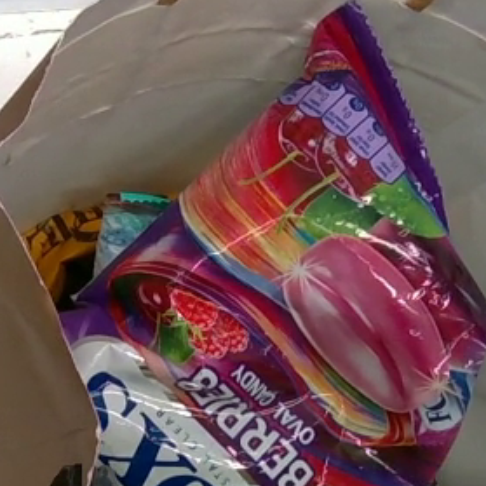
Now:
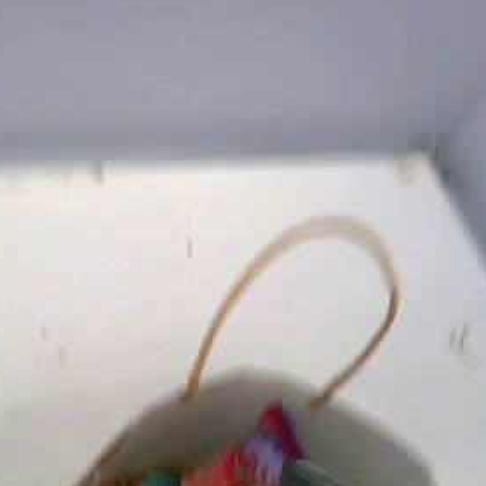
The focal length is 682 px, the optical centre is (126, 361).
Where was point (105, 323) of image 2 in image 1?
hidden
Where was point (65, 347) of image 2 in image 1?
hidden
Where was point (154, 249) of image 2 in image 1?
hidden
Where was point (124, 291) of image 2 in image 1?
hidden
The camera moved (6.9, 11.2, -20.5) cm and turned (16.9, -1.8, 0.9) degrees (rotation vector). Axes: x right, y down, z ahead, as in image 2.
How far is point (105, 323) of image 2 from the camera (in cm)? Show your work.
Same point in image 1: hidden, so can't triangulate
Depth by eye ~ 62.2 cm
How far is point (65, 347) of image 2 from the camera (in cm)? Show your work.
Same point in image 1: hidden, so can't triangulate
Depth by eye ~ 60.1 cm
